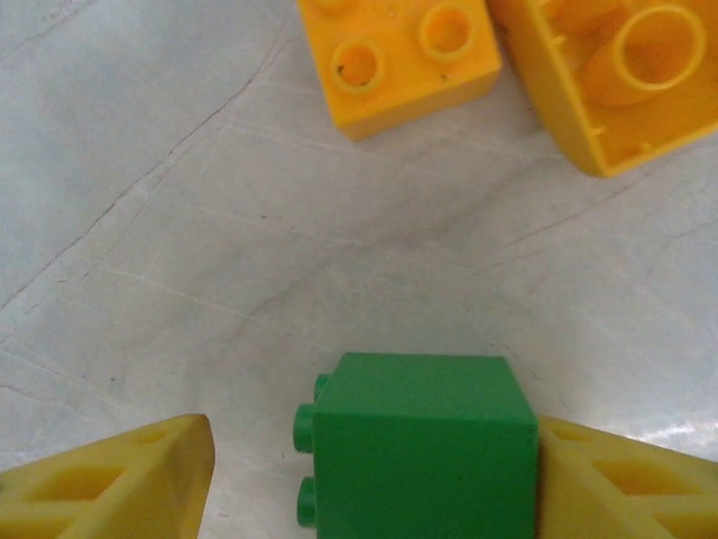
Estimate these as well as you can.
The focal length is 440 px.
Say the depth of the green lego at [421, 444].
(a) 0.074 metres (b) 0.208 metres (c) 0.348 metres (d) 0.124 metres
a
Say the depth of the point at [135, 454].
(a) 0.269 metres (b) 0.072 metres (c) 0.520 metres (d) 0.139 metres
b
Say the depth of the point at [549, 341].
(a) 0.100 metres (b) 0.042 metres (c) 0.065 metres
a
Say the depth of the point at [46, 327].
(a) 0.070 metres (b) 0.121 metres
b
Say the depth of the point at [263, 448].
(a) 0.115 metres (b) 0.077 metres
a
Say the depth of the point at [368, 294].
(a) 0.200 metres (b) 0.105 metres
b
